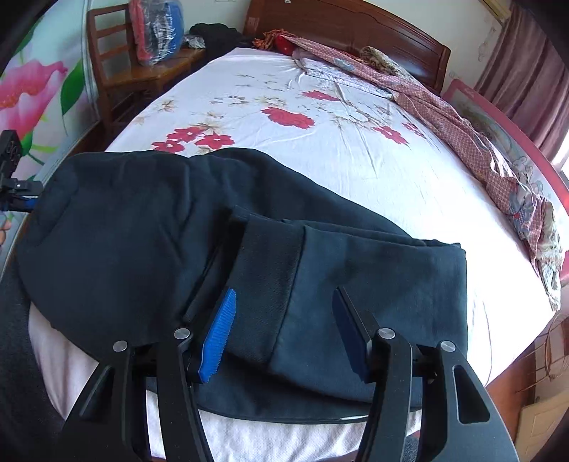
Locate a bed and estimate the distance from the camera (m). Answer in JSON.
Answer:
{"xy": [355, 170], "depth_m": 0.335}

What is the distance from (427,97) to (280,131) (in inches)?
36.94

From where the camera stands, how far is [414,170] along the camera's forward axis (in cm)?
40.7

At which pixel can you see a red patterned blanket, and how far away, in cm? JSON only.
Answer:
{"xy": [462, 141], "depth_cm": 59.5}

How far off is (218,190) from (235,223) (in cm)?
4.6

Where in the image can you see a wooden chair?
(117, 78)

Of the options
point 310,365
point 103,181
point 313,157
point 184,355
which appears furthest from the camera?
point 313,157

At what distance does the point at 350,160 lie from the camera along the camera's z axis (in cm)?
35.0

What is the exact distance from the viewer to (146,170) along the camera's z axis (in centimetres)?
19.1

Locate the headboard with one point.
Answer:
(355, 28)

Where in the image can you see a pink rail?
[498, 117]

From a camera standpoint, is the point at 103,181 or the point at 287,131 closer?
the point at 103,181

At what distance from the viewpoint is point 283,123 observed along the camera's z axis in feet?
1.228

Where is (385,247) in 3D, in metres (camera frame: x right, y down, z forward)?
(0.096, 0.009, 0.195)

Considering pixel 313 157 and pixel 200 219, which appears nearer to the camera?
pixel 200 219

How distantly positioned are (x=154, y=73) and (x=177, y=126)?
2.205ft

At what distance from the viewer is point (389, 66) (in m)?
0.924

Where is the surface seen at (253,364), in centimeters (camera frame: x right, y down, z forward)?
(-2.2, 8.9, 13.6)

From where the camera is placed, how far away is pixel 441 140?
2.131 feet

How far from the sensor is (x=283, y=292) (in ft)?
0.537

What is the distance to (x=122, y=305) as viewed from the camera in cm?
13.7

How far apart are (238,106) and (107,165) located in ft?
0.941
